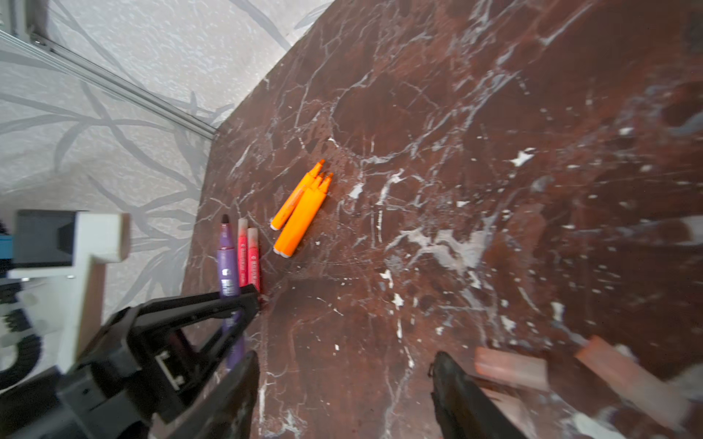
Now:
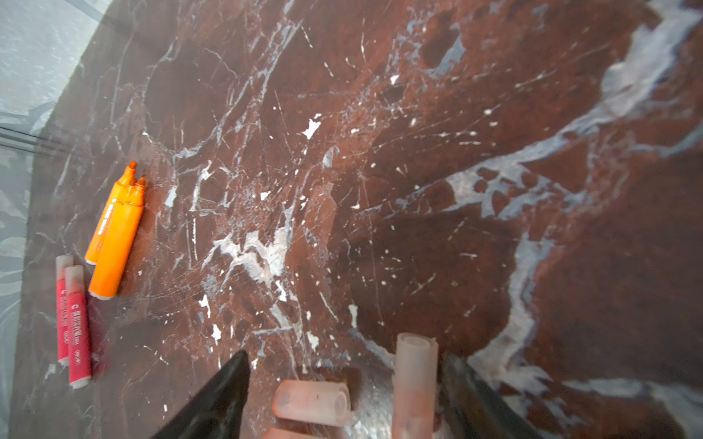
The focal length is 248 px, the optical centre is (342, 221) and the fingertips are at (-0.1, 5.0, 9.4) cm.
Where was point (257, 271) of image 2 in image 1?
[449, 261]
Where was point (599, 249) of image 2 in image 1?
out of view
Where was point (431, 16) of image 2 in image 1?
[677, 84]
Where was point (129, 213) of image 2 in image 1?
[316, 197]
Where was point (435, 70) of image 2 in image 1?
[677, 129]
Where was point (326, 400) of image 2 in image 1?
[535, 367]
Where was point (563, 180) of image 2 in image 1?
out of view
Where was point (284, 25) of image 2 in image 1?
[496, 73]
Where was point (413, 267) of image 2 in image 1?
[634, 284]
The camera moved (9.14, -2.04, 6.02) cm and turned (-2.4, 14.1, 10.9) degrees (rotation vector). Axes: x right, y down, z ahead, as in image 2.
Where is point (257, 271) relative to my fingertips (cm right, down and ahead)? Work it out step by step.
Match in image 1: (449, 261)
Lens distortion: small
Corrected for the turn = (449, 261) rotated by (2.4, -14.1, -10.9) degrees = (386, 234)
Shift in x = 386 - 257 = 129 px
Pixels from centre = 386 - 342 = 44 px
Depth = (focal length × move right - pixels from centre × move ahead) / shift = (248 × 9.14 - 44 × 6.02) / 129 = (2266.72 - 264.88) / 129 = 2001.84 / 129 = 15.5 cm
Right of the camera = (x - centre x) × depth / focal length = (257 - 342) × 15.5 / 248 = -5.3 cm
Down from the camera = (y - centre y) × depth / focal length = (271 - 221) × 15.5 / 248 = 3.1 cm
From the fingertips = (right, down, depth) - fingertips = (-5.3, 3.1, 15.5) - (-0.1, 5.0, 9.4) = (-5.2, -1.9, 6.1) cm
Between the fingers? no
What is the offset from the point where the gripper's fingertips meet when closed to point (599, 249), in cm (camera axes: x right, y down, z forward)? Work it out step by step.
Match in image 1: out of view, so can't triangulate
Depth by eye ≈ 7.9 cm
Right of the camera = (x - centre x) × depth / focal length = (599 - 342) × 7.9 / 248 = 8.2 cm
Down from the camera = (y - centre y) × depth / focal length = (249 - 221) × 7.9 / 248 = 0.9 cm
From the fingertips = (right, down, depth) - fingertips = (8.2, 0.9, 7.9) - (-0.1, 5.0, 9.4) = (8.3, -4.1, -1.5) cm
Between the fingers? no
